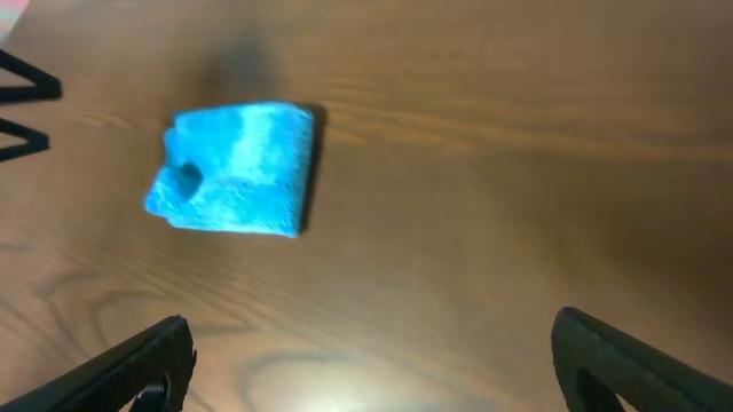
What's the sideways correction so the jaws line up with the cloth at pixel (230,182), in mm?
121 millimetres left.
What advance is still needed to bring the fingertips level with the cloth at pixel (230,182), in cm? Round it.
That'd be 24 centimetres.
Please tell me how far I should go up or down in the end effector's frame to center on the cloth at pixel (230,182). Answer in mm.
Go 50 millimetres down.
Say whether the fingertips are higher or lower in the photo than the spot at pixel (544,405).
In the photo, the fingertips appear higher than the spot at pixel (544,405).
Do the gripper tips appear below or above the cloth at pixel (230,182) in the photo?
The gripper tips appear below the cloth at pixel (230,182) in the photo.
